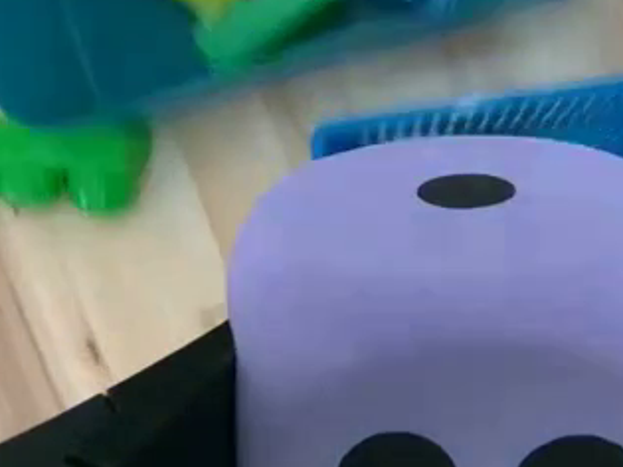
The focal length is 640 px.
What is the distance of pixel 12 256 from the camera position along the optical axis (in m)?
0.323

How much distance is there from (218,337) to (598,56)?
0.835ft

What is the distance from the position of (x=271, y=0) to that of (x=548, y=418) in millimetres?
226

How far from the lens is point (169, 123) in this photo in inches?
12.17

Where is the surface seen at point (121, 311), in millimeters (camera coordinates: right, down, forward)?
(-87, 37, 318)

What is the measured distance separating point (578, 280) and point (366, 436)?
0.033m

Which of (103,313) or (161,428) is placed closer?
(161,428)

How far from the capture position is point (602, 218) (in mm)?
81

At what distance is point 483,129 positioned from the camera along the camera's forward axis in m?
0.241

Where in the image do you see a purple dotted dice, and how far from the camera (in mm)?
(469,331), 77 mm

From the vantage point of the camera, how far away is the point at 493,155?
0.098 meters

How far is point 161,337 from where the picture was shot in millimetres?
316

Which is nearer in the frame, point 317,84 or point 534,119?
point 534,119

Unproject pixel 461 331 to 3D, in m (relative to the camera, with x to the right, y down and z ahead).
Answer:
(0.019, 0.012, 0.077)

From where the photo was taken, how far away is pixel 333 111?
11.78 inches

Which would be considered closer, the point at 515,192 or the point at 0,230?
the point at 515,192

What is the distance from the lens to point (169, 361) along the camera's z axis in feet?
0.293

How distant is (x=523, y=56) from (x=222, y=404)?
250 mm
